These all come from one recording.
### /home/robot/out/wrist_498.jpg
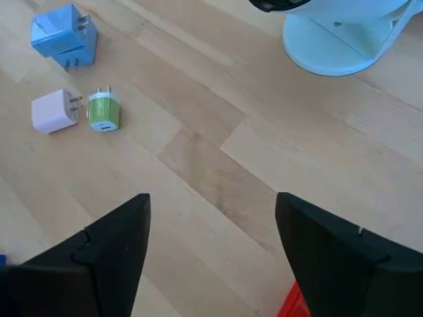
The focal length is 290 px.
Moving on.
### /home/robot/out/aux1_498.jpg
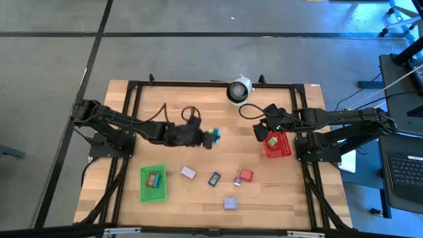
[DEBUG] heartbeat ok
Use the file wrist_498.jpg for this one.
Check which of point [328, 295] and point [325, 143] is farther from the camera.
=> point [325, 143]
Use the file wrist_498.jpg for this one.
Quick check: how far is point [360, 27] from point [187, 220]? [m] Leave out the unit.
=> 0.255
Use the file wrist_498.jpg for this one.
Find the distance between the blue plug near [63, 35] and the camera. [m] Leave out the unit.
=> 0.311
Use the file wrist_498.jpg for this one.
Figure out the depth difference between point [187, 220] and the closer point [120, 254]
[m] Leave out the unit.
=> 0.206
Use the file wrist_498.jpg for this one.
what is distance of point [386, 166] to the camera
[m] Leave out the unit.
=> 0.263
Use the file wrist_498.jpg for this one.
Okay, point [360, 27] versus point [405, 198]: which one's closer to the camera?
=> point [405, 198]
